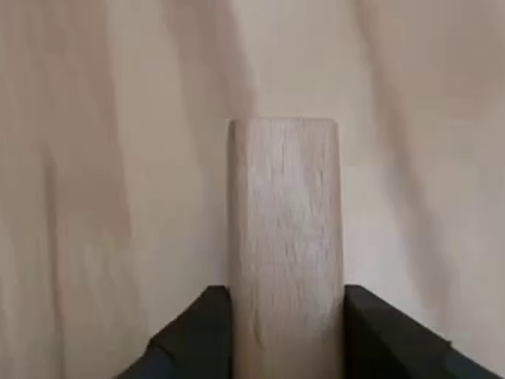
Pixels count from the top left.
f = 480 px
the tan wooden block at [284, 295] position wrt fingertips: 0.002 meters to the left, 0.009 meters up and 0.012 meters back.
